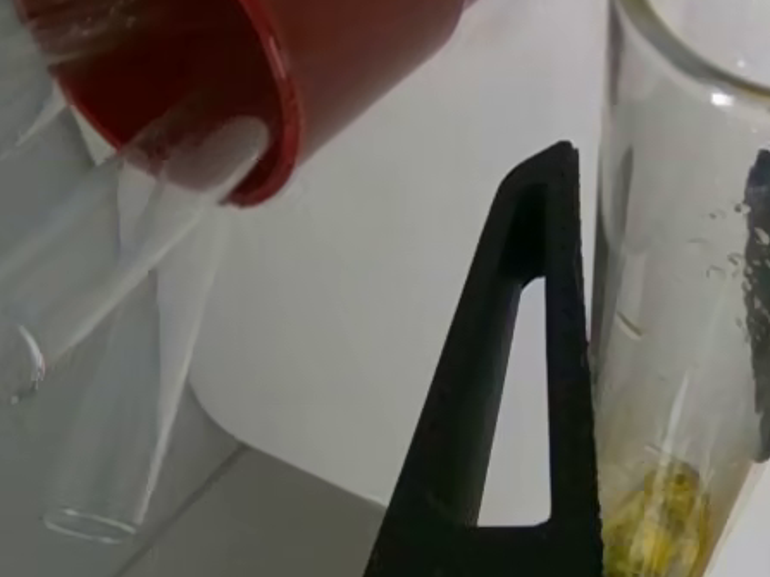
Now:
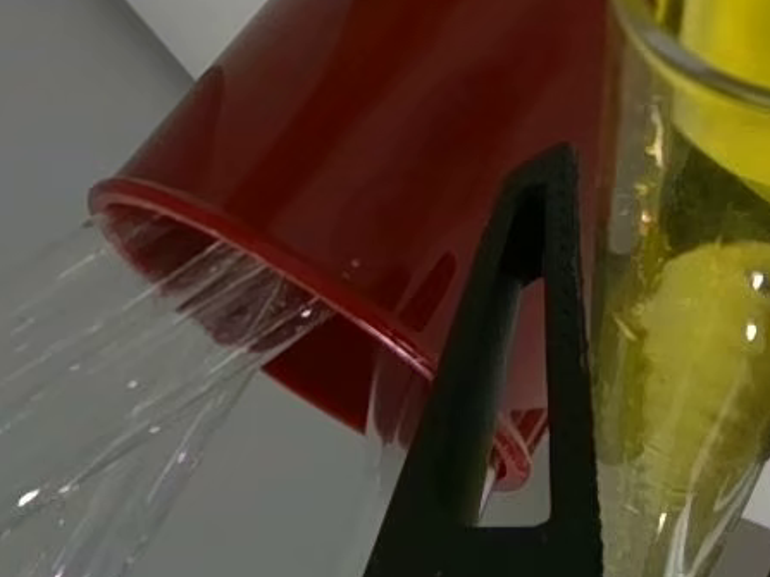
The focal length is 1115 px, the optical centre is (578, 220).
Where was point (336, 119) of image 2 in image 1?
out of view
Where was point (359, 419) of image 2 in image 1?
[152, 160]
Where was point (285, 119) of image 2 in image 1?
out of view
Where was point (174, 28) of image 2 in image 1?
out of view
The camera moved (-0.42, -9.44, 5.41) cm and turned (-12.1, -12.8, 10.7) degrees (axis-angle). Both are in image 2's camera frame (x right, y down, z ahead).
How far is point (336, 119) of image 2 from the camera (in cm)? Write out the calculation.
Match in image 1: out of view, so can't triangulate
Depth ≈ 15.6 cm
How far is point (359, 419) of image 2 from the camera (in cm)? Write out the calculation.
Match in image 1: (152, 160)
Lens distortion: small
With the camera's turn undone = (152, 160) rotated by (12.1, 12.8, -10.7) degrees = (386, -15)
Disparity in y = -15 - 419 = -434 px
Pixels from centre = -15 - 220 = -235 px
Depth = (focal length * move down - pixels from centre * move ahead) / disparity = (1115 * (-9.44) - (-235) * 5.41) / (-434) = (-10525.6 - (-1271.35)) / (-434) = -9254.25 / (-434) = 21.3 cm
